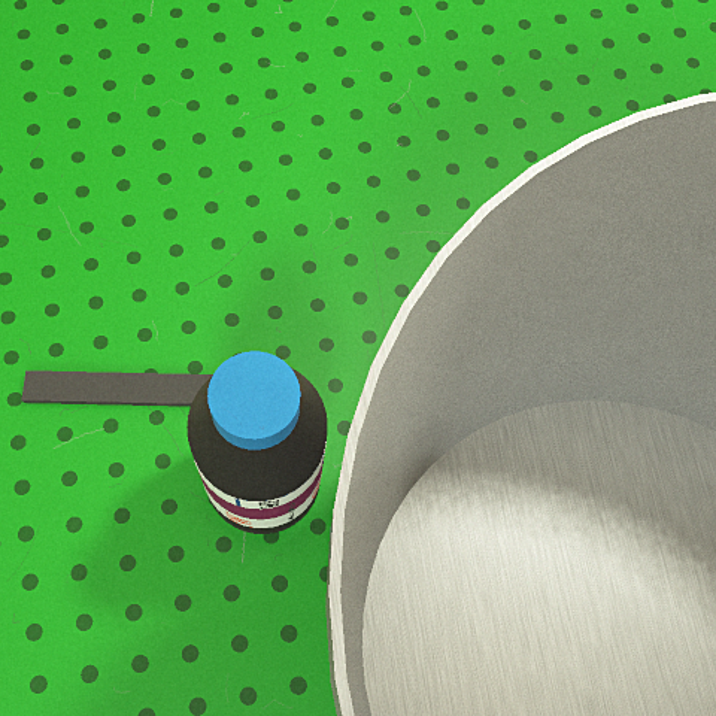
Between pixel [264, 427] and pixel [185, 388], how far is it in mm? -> 126 millimeters
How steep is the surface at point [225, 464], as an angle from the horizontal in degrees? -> 61°
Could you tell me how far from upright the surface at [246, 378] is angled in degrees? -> 90°
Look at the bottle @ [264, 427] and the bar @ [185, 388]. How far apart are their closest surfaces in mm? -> 6 millimeters
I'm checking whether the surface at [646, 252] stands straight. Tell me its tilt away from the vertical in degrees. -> 5°
